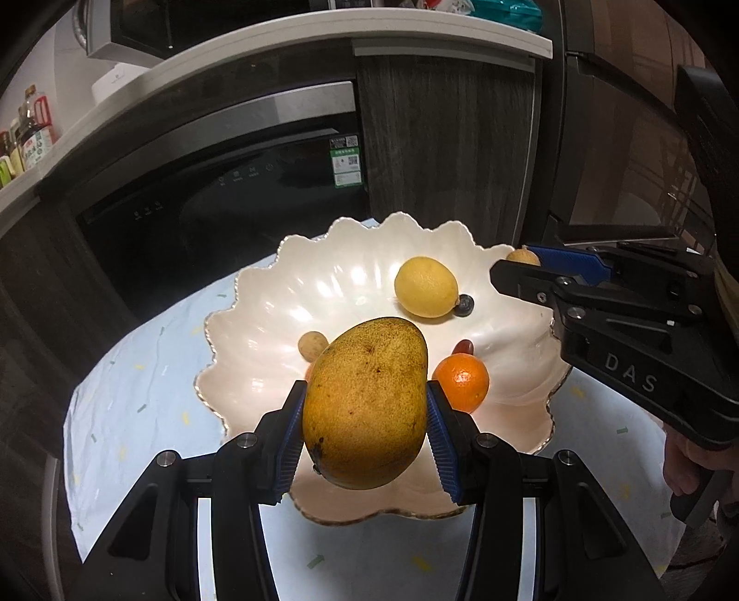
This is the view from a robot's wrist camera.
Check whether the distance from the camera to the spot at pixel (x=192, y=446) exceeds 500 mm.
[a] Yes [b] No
b
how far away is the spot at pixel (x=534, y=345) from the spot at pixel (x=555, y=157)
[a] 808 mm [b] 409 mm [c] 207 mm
b
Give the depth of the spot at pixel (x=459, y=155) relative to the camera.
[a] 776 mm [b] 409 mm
b
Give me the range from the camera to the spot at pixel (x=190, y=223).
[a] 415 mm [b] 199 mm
a
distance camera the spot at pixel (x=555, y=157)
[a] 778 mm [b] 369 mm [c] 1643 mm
b
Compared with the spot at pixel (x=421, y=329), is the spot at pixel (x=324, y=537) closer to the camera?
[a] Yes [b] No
a
